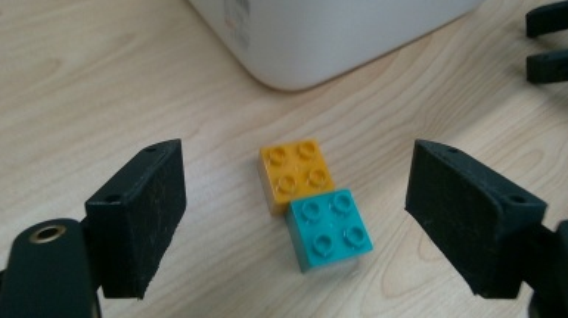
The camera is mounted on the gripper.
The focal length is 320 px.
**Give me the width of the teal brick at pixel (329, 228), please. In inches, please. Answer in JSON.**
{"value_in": 1.3}

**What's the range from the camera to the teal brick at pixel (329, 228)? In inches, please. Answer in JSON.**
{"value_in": 5.9}

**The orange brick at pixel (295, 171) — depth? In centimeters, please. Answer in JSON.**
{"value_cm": 16.3}

